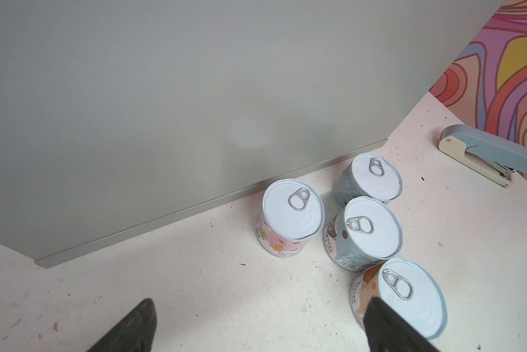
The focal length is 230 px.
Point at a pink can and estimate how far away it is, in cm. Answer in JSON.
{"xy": [291, 220], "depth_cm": 25.6}
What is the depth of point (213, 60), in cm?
15.0
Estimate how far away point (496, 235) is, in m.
0.378
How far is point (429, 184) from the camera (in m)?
0.411
